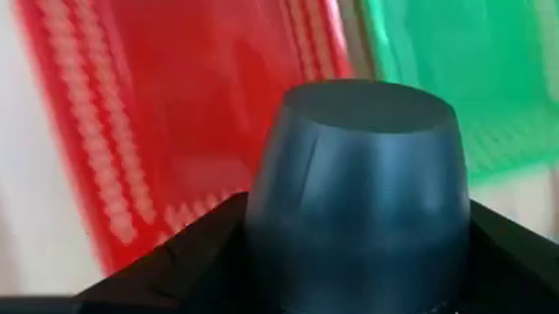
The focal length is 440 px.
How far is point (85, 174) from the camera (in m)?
0.162
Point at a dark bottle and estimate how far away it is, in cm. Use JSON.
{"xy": [356, 218], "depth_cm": 7.1}
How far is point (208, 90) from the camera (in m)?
0.219
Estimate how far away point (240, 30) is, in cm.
21.7
